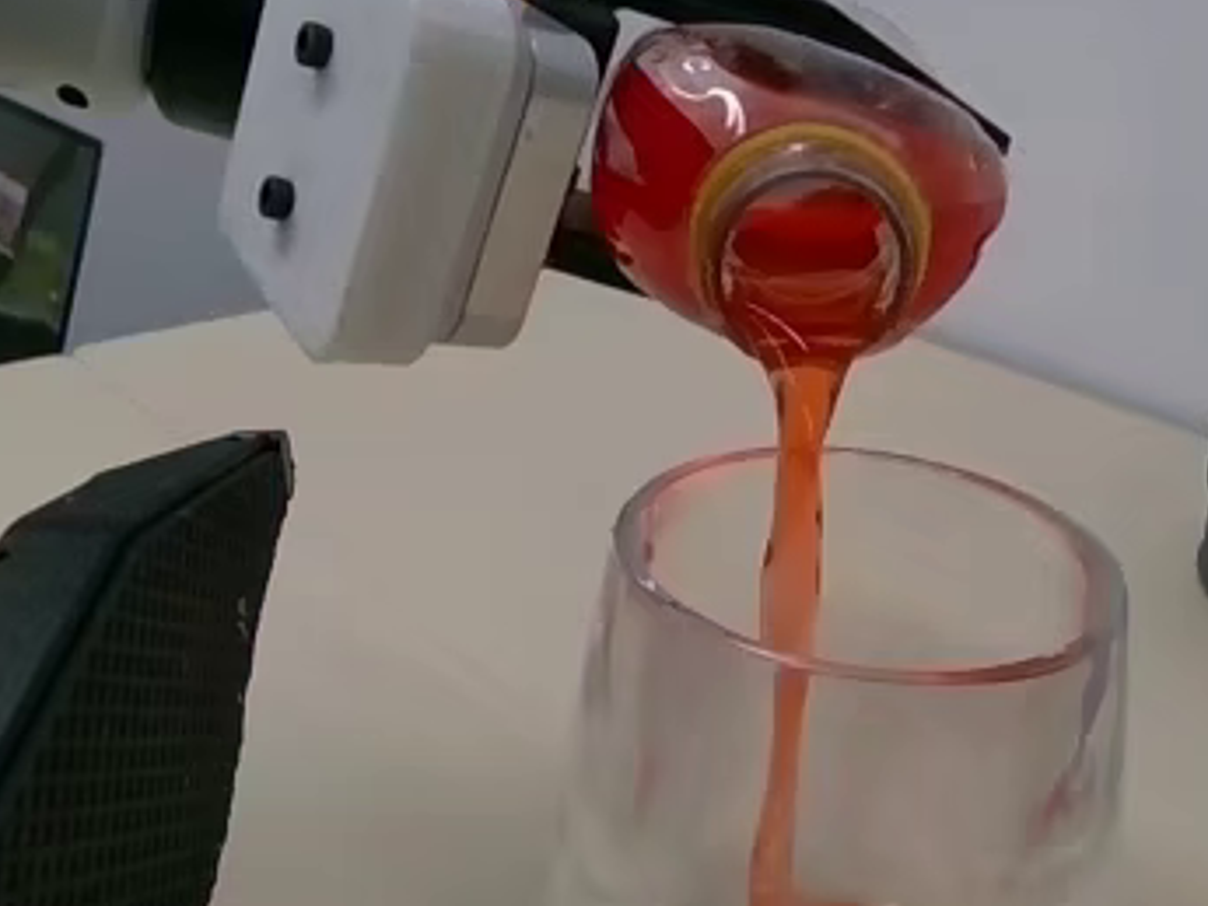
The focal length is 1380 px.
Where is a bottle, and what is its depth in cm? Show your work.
Location: (793, 194)
Edge pixels: (612, 92), (958, 290)
Span in the image = √((958 - 612)² + (290 - 92)²) = 399 px
Actual span ≈ 5.3 cm
Depth = focal length · actual span / span in the image = 1380 · 5.3 / 399 = 18.3 cm
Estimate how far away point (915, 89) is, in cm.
18.8
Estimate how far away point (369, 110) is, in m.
0.169
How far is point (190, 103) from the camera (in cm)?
22.6
